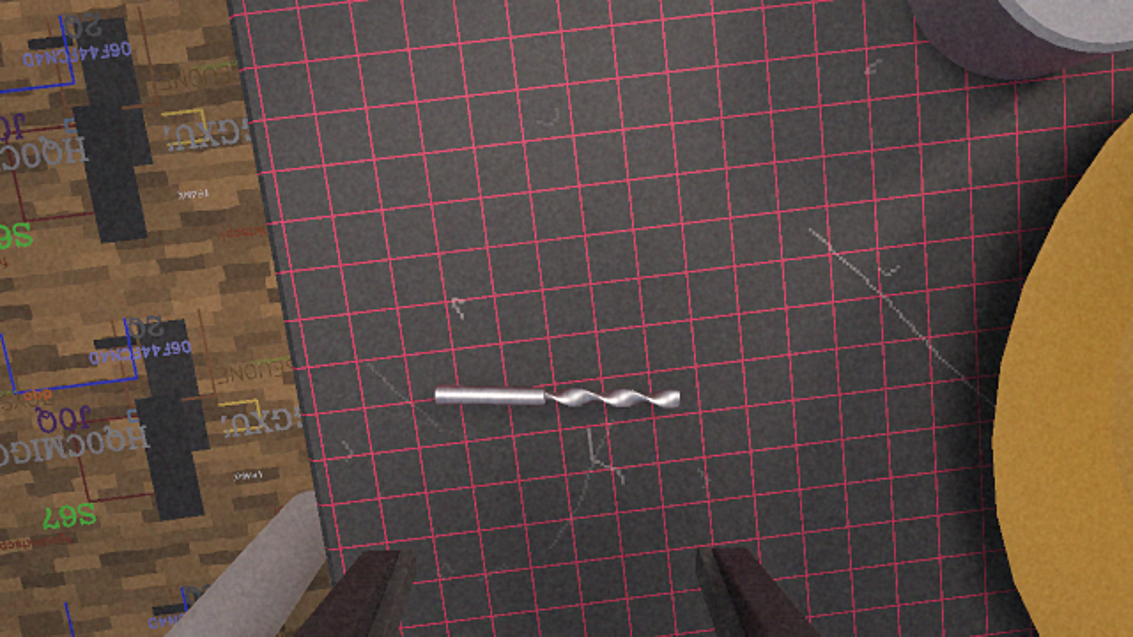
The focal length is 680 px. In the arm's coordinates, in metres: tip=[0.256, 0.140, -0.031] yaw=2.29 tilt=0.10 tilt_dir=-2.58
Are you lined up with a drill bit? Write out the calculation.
Drill bit: at (542, 397)
Spot straight below the gripper: (551, 423)
Gap right in the picture ≈ -0.002 m
Gap up in the picture ≈ 0.008 m
Picture right, in the arm's axes = (cos(yaw), sin(yaw)) = (cos(2.29), sin(2.29)) = (-0.659, 0.752)
Picture up, in the arm's axes = (-sin(yaw), cos(yaw)) = (-0.752, -0.659)
Move = gap right · picture right + gap up · picture up = -0.002 · (-0.659, 0.752) + 0.008 · (-0.752, -0.659) = (-0.005, -0.007) m
Target = tip + move = (0.256, 0.140) + (-0.005, -0.007) = (0.251, 0.133) m
Distance to move = √((-0.005)² + (-0.007)²) = 0.009 m
Lined up (within 0.02 m)? 0.009 < 0.02, so yes
